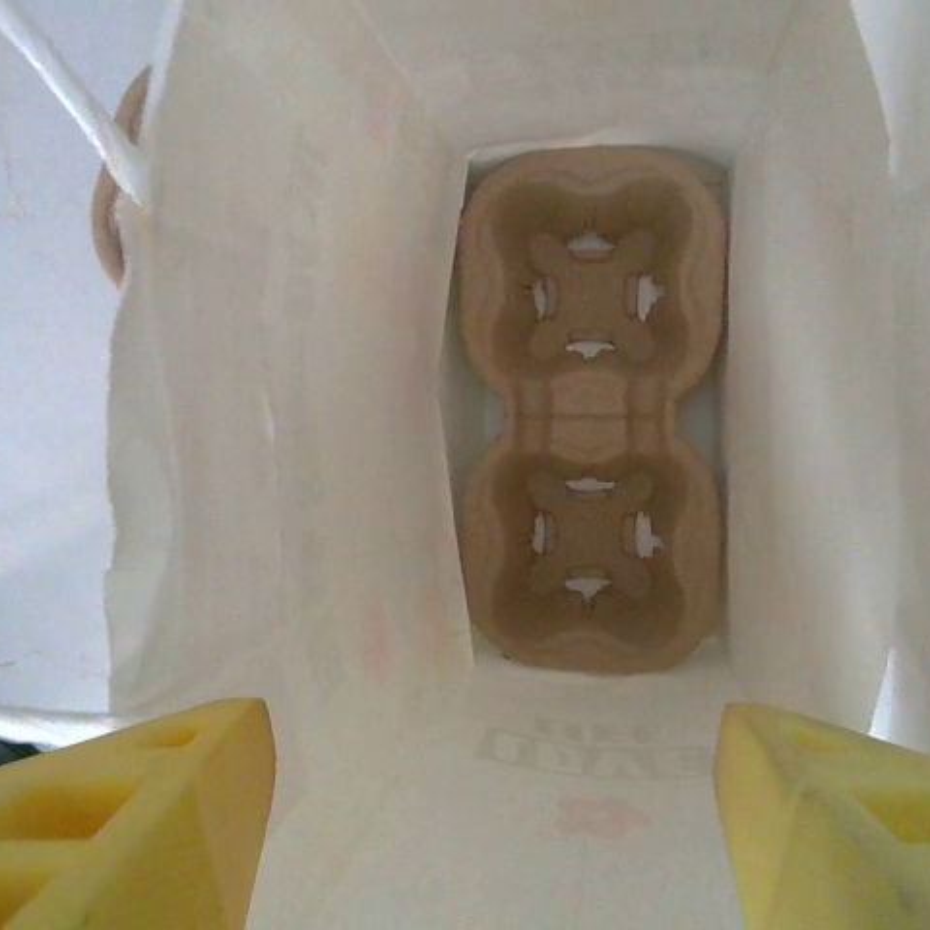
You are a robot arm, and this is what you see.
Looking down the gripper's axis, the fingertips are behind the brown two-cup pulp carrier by 224mm.
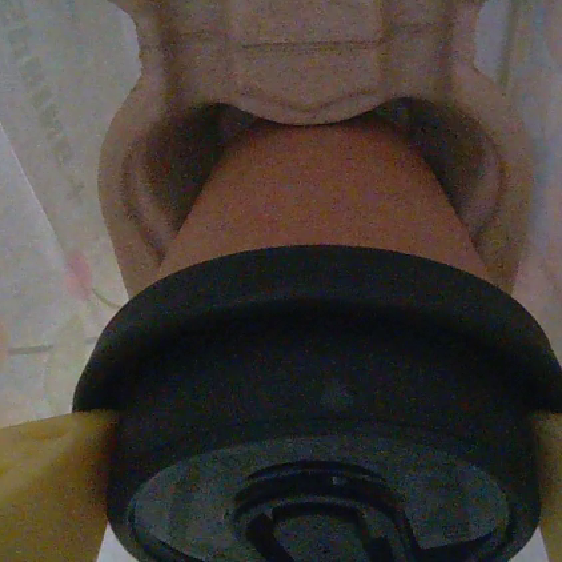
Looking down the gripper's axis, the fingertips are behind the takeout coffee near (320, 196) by 18mm.
